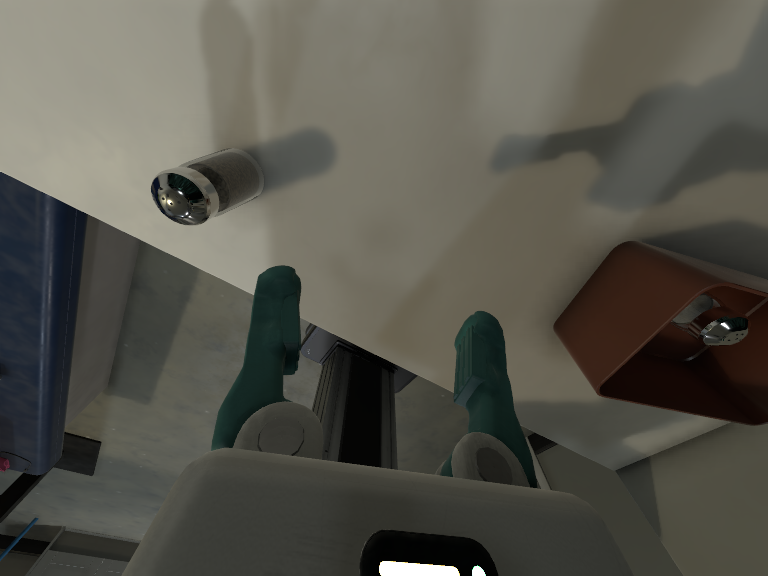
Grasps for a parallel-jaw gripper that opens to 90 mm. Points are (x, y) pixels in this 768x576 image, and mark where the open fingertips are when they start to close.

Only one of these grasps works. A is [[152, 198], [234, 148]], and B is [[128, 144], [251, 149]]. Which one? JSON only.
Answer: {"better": "A", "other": "slips"}

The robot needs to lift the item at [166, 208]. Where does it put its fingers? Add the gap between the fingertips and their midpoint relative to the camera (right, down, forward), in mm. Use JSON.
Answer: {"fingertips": [[173, 146], [229, 228]], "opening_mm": 55, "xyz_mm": [-122, -66, 182]}

